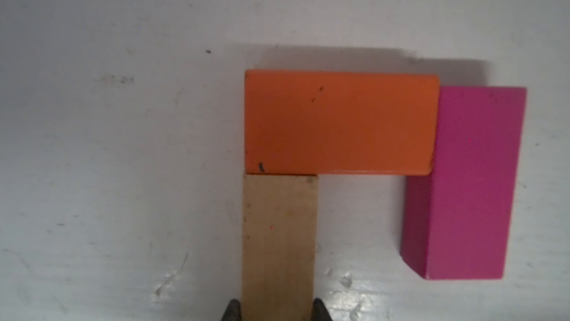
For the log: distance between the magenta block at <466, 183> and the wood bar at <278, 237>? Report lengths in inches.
The magenta block at <466, 183> and the wood bar at <278, 237> are 2.5 in apart.
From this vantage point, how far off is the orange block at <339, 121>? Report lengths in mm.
The range from the camera to the orange block at <339, 121> is 76 mm.
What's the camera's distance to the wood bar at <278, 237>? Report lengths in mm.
The camera sees the wood bar at <278, 237> at a depth of 80 mm.
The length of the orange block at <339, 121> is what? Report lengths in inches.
A ruler laid along the orange block at <339, 121> would read about 2.3 in.
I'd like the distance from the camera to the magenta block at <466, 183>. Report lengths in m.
The magenta block at <466, 183> has a depth from the camera of 0.080 m.
